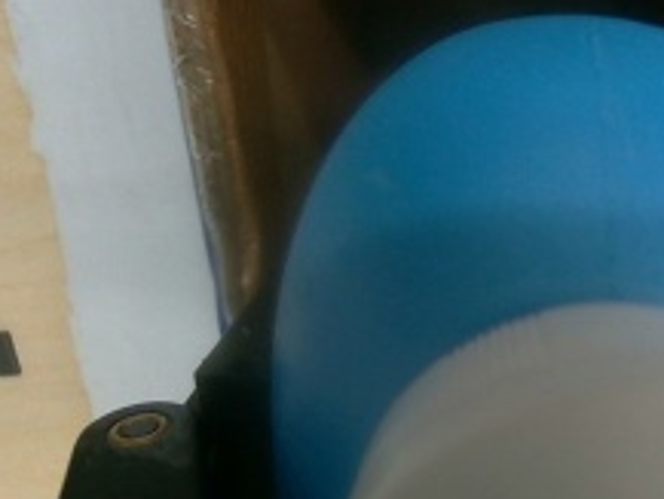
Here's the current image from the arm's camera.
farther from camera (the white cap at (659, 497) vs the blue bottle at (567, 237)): blue bottle
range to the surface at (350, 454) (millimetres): 80
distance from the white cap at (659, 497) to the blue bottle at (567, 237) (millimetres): 32
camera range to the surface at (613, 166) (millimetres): 72
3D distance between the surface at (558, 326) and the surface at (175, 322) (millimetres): 250
